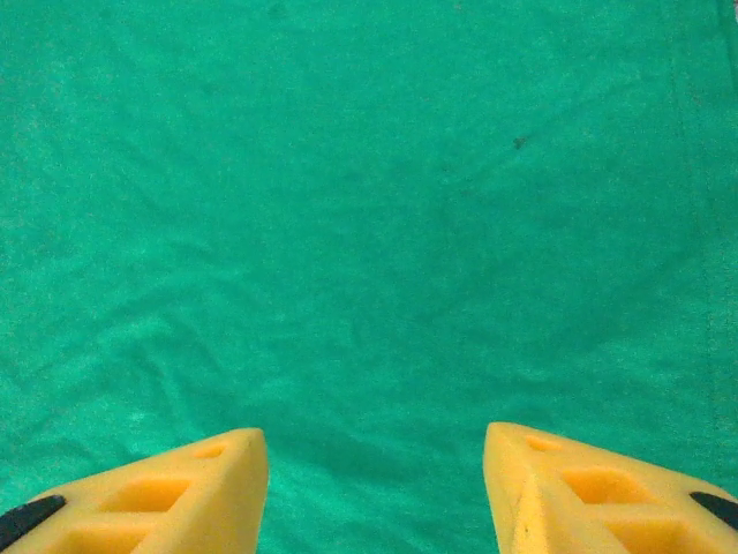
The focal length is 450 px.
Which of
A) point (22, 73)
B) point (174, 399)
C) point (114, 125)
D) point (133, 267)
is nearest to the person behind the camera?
point (174, 399)

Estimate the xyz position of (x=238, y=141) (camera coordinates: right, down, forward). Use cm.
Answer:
(-6.8, -7.0, 23.0)

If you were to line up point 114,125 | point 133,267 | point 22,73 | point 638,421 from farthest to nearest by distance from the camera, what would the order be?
point 22,73, point 114,125, point 133,267, point 638,421

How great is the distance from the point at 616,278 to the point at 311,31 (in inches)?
7.56

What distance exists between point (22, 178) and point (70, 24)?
0.109 m

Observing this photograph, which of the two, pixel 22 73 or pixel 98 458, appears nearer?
pixel 98 458

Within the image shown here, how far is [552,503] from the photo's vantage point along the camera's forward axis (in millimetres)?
62

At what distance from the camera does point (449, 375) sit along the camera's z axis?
174 mm

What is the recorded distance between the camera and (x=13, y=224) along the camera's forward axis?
0.846ft

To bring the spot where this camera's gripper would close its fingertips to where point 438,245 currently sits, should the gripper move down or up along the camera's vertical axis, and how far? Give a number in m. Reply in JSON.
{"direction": "up", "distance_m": 0.049}

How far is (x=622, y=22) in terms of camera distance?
0.633ft

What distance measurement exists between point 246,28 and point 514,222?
0.185 meters

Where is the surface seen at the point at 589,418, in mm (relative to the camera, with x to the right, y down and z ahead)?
(78, 50, 158)

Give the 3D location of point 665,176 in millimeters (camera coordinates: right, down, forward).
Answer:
(114, -39, 173)

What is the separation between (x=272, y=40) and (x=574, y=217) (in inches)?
7.13

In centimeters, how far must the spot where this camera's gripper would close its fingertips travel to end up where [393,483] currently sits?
8.6

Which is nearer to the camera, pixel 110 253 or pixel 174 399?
pixel 174 399

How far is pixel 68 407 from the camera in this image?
0.213 m

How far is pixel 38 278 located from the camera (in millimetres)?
242

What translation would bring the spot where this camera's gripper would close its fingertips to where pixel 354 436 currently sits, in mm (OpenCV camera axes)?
(-7, 27, 84)

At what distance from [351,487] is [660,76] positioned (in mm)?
206

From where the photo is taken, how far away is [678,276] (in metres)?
0.163

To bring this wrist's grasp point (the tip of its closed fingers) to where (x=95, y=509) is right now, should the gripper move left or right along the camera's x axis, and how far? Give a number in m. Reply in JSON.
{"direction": "left", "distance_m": 0.040}

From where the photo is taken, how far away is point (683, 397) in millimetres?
153

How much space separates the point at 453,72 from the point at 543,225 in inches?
3.37

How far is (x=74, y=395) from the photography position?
213 mm

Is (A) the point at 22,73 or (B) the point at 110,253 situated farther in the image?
(A) the point at 22,73
